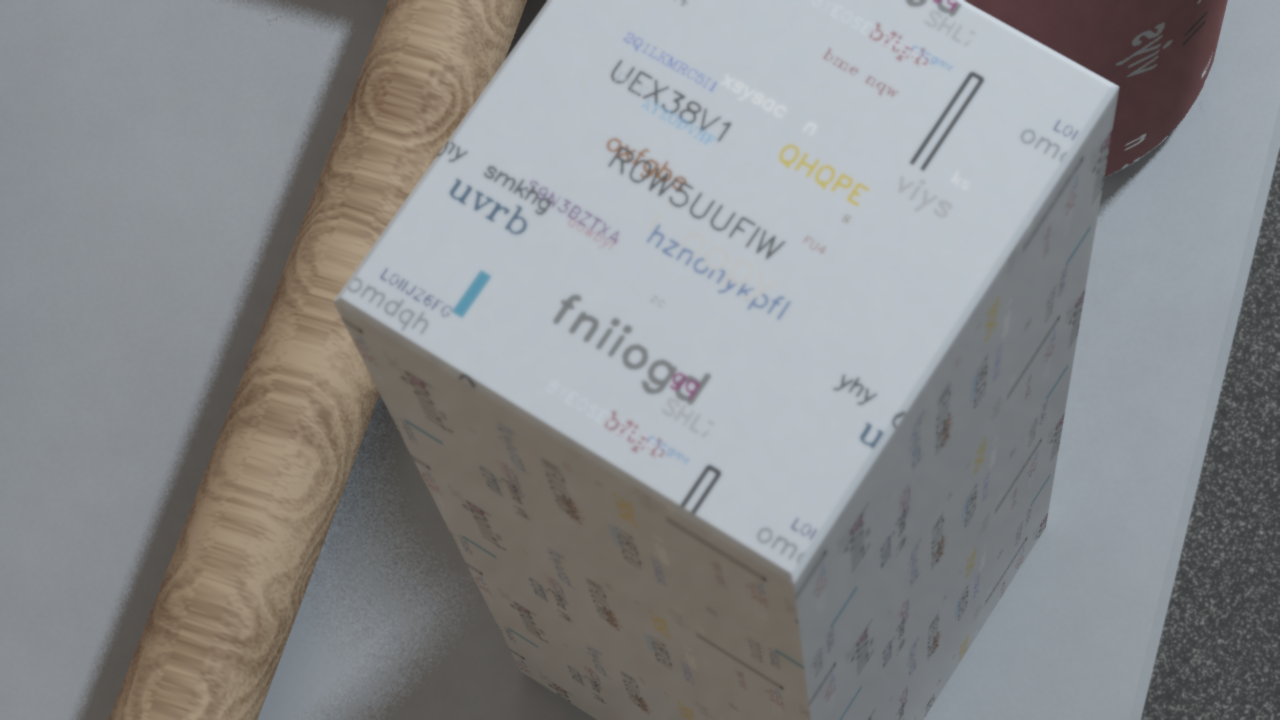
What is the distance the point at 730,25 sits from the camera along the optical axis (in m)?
0.385

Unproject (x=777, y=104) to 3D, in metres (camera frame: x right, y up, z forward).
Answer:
(0.017, 0.031, 0.382)

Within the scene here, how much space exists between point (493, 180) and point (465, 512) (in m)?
0.085

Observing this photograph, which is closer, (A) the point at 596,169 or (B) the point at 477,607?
(A) the point at 596,169

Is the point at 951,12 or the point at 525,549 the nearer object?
the point at 951,12

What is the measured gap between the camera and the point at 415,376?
1.276 ft

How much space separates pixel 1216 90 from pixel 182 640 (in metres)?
0.219

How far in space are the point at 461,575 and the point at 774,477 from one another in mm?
216

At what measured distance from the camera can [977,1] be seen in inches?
20.08

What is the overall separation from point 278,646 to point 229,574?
1.6cm

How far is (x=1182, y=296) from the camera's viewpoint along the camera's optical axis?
581mm

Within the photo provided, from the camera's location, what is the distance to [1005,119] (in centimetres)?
37.9

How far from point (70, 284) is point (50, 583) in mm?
59

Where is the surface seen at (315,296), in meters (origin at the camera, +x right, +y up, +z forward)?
(-0.059, 0.011, 0.567)

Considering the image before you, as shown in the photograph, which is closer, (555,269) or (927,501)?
(555,269)

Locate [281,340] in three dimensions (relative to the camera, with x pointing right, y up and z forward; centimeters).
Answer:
(-6.5, 0.4, 56.6)

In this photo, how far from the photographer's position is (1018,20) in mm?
513

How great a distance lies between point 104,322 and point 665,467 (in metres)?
0.252

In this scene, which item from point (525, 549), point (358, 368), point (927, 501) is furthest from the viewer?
point (358, 368)

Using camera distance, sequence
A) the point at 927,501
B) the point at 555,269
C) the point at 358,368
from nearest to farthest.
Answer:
the point at 555,269 < the point at 927,501 < the point at 358,368

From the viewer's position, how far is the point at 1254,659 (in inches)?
56.83

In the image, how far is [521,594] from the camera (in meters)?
0.490

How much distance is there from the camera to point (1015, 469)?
48.6 cm
